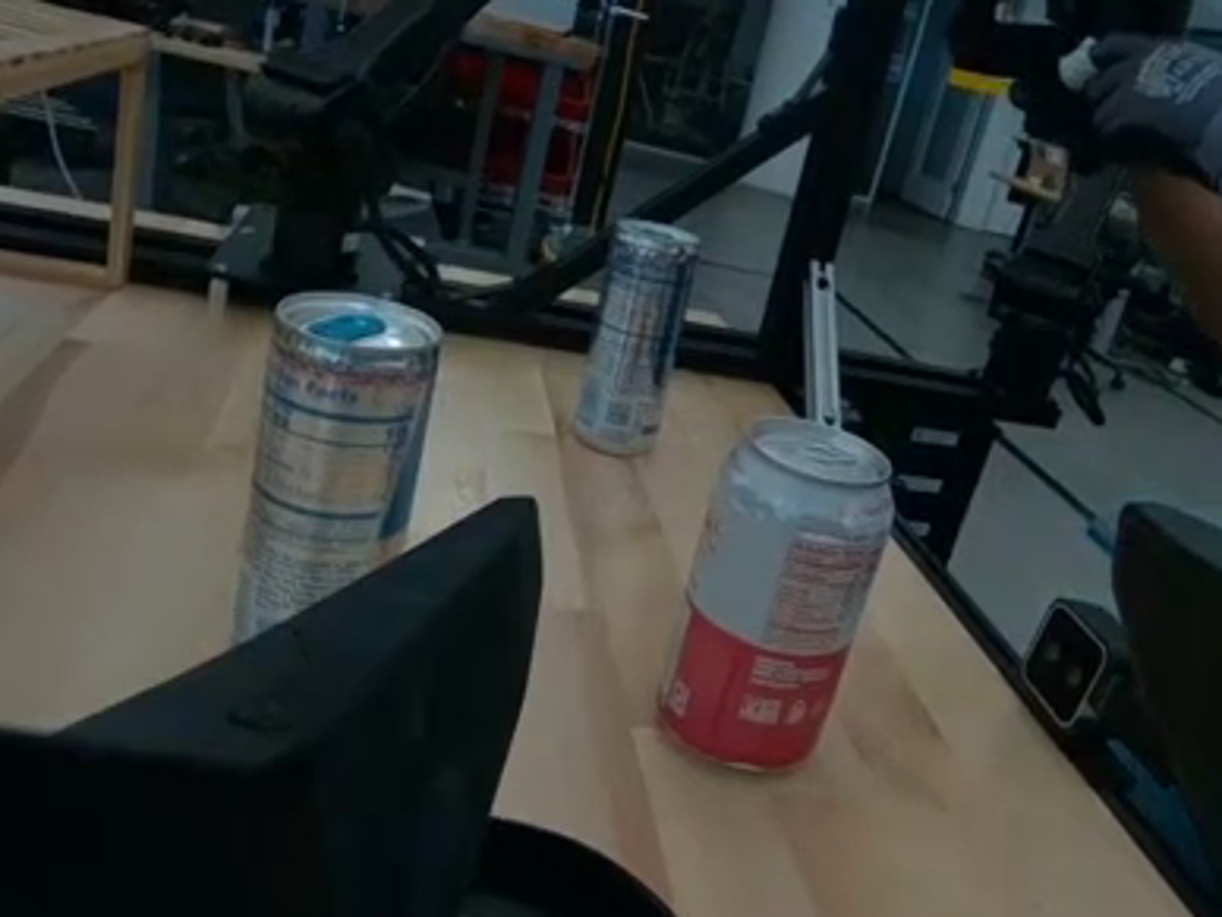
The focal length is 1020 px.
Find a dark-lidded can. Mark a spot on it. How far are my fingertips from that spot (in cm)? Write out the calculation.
Where the fingertips would meet: pixel (854, 560), depth ≈ 11.0 cm
Dark-lidded can: pixel (650, 272), depth ≈ 60.0 cm
Ahead = object depth - fingertip depth = 60.0 - 11.0 = 49.0 cm
Right of the fingertips ≈ -7.4 cm
Down from the fingertips ≈ -8.3 cm
Distance = √(ahead² + right² + down²) = √(49.0² + (-7.4)² + (-8.3)²) = 50.2 cm
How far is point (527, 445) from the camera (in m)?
0.61
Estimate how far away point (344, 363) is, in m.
0.32
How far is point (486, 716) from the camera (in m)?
0.09
